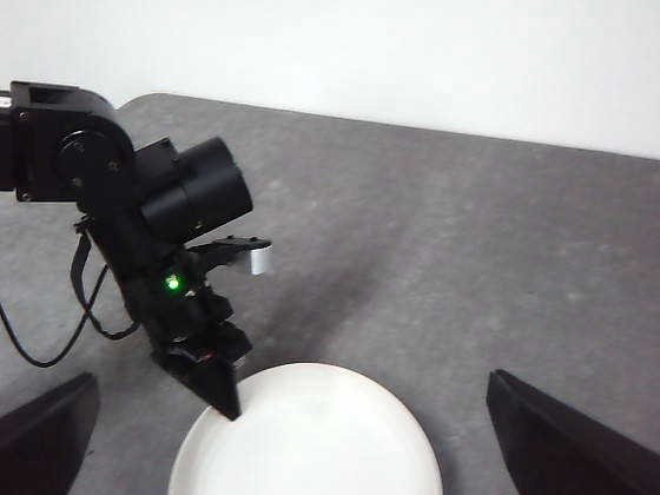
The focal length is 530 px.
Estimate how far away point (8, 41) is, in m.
1.133
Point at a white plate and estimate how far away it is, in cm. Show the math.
Position in the image: (325, 462)
Opposite edges: (178, 454), (433, 454)
Apparent size = 433 - 178 = 255 px
Physical size: about 20.9 cm
Depth = focal length * physical size / apparent size = 530 * 20.9 / 255 = 43.4 cm
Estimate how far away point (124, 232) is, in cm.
33.6
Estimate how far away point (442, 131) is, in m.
0.806
